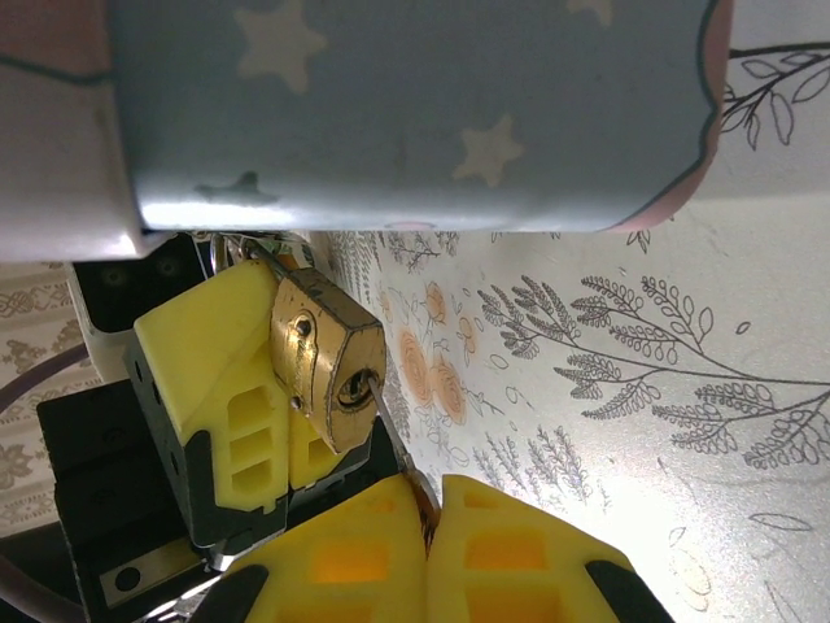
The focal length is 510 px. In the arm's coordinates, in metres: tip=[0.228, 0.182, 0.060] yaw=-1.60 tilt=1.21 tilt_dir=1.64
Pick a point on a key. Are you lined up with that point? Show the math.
Key: at (422, 488)
Going straight down, the gripper lands at: (642, 429)
Error right in the image ≈ 0.005 m, after correcting for the viewing angle (in raw pixels, the point is left of the landing spot)
Error up in the image ≈ 0.010 m, after correcting for the viewing angle (in raw pixels, the point is below the landing spot)
Image right, in the arm's axes = (cos(yaw), sin(yaw)) = (cos(-1.60), sin(-1.60)) = (-0.029, -1.000)
Image up, in the arm's axes = (-sin(yaw), cos(yaw)) = (1.000, -0.029)
Move = error right × image right + error up × image up = 0.005 × (-0.029, -1.000) + 0.010 × (1.000, -0.029) = (0.010, -0.005) m
Goal = tip + move = (0.228, 0.182) + (0.010, -0.005) = (0.238, 0.177) m
Distance to move = √(0.010² + (-0.005)²) = 0.011 m
Lined up (within 0.02 m)? 0.011 < 0.02, so yes
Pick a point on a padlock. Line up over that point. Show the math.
Padlock: at (326, 377)
Going straight down, the gripper lands at: (642, 429)
Error right in the image ≈ -0.022 m
Error up in the image ≈ 0.016 m
Image right, in the arm's axes = (cos(yaw), sin(yaw)) = (cos(-1.60), sin(-1.60)) = (-0.029, -1.000)
Image up, in the arm's axes = (-sin(yaw), cos(yaw)) = (1.000, -0.029)
Move = error right × image right + error up × image up = -0.022 × (-0.029, -1.000) + 0.016 × (1.000, -0.029) = (0.017, 0.022) m
Goal = tip + move = (0.228, 0.182) + (0.017, 0.022) = (0.245, 0.204) m
Distance to move = √(0.017² + 0.022²) = 0.028 m
Lined up already (within 0.02 m)? 0.028 ≥ 0.02, so no
